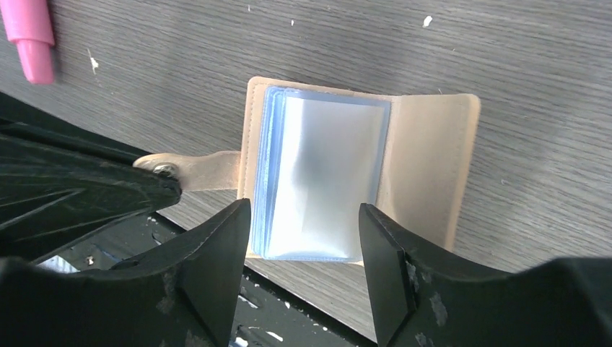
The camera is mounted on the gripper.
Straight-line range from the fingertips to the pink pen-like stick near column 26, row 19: 12 in.
